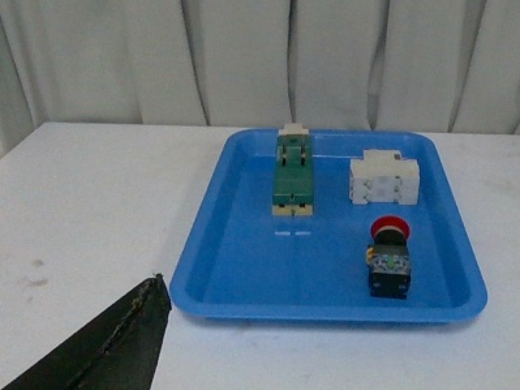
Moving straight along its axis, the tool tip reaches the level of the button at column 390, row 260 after 28.5 cm.
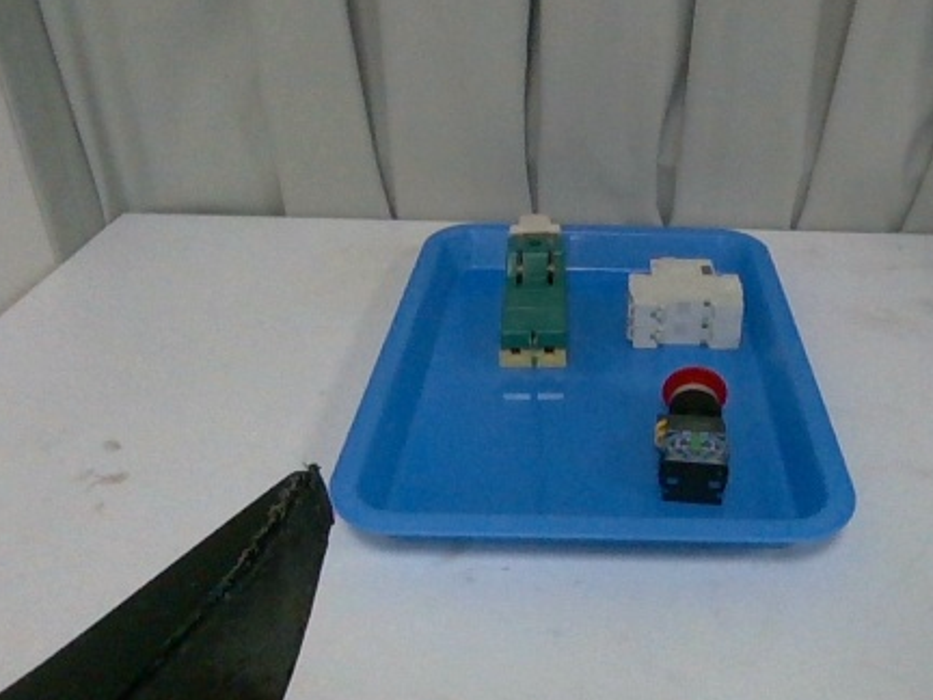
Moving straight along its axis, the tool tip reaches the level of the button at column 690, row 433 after 29.2 cm.
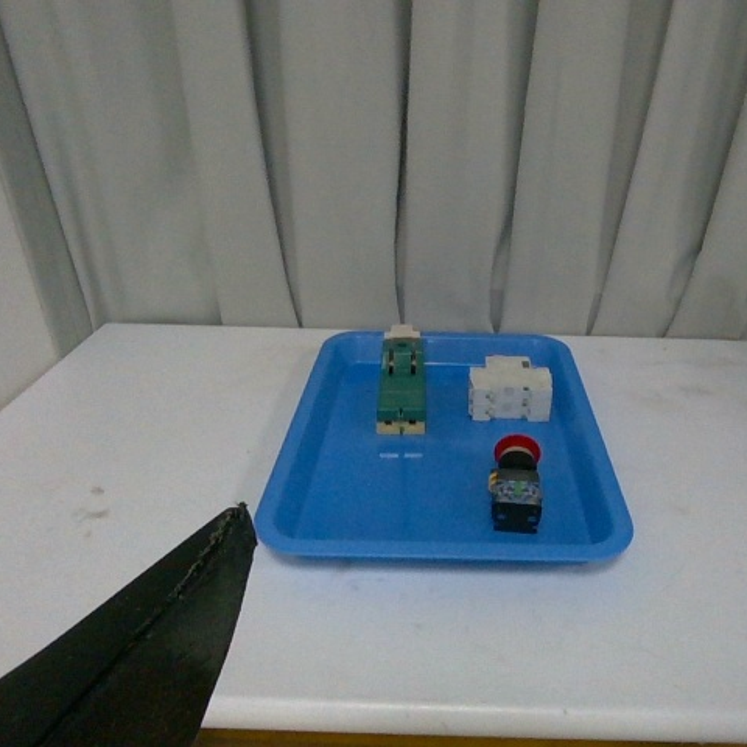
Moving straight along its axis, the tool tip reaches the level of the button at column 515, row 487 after 28.5 cm.
